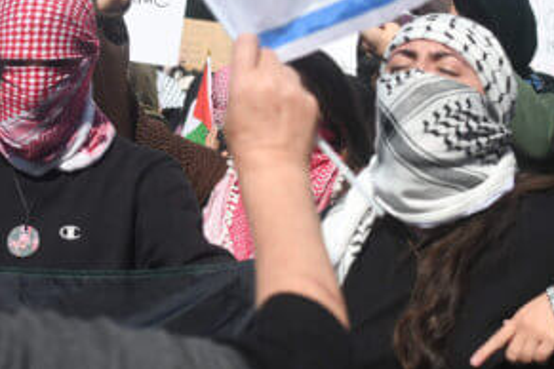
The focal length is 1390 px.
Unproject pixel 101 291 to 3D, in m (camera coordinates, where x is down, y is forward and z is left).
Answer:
(0.20, 2.53, 0.32)

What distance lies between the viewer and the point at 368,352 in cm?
303

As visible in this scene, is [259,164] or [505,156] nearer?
[259,164]

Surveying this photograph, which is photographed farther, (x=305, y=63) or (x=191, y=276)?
(x=191, y=276)

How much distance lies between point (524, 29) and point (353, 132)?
299cm

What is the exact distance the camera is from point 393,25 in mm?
4096

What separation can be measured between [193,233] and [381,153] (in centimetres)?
55

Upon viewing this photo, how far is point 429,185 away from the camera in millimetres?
2955

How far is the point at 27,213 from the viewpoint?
3449 mm

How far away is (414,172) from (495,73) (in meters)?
0.32

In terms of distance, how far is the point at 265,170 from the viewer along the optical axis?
64.7 inches

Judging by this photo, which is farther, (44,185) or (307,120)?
(44,185)

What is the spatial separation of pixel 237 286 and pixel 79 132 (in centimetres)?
122

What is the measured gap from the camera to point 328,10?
6.49ft

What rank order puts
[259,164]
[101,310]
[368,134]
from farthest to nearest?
[368,134], [101,310], [259,164]

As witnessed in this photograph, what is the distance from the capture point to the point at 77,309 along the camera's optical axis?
243cm

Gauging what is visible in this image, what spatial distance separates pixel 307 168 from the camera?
169 centimetres

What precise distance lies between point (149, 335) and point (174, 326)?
0.84 meters

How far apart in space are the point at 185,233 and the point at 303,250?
1736 millimetres

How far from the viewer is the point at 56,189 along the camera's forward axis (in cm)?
349

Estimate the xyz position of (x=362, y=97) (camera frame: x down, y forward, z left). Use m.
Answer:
(-0.18, 2.99, -0.18)

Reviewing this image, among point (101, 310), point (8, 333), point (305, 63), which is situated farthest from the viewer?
point (101, 310)

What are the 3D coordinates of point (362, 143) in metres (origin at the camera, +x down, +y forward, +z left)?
(-0.09, 3.03, -0.18)
